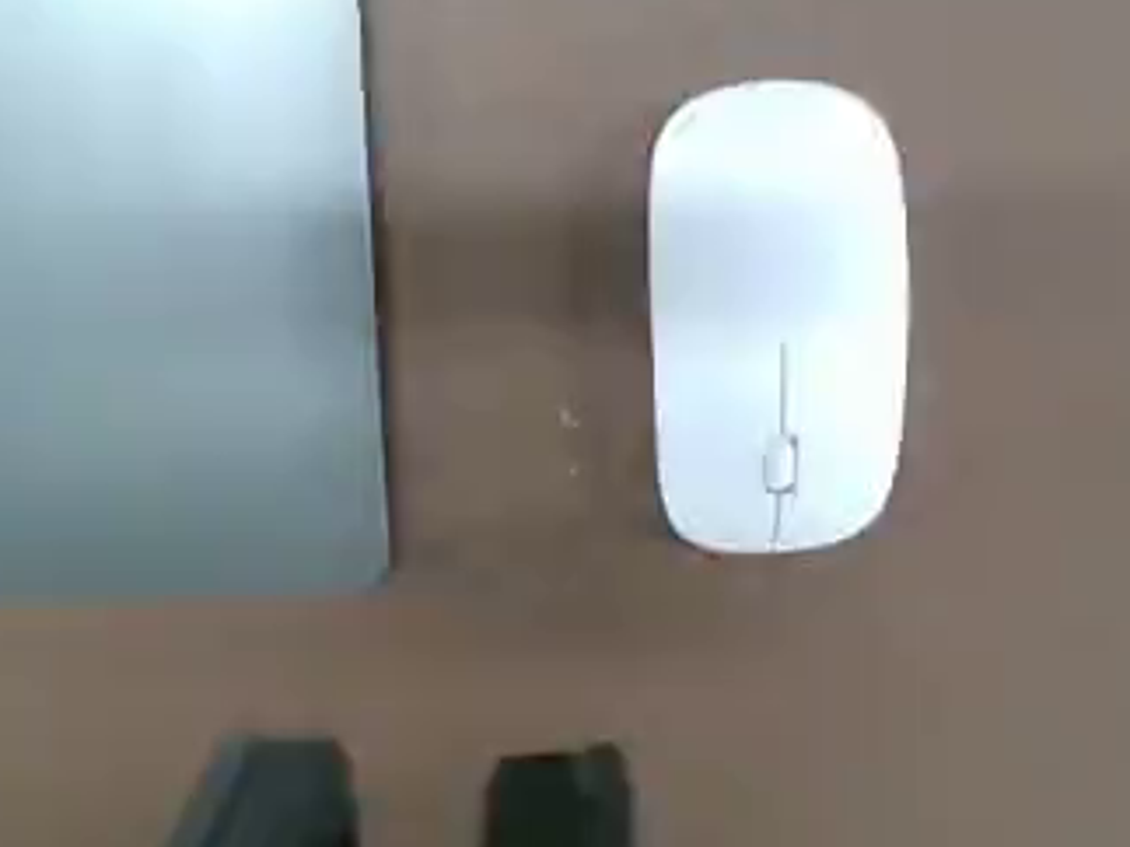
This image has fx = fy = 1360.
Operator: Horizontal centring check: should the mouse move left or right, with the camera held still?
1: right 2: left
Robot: 2
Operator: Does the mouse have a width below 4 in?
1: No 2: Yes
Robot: 2
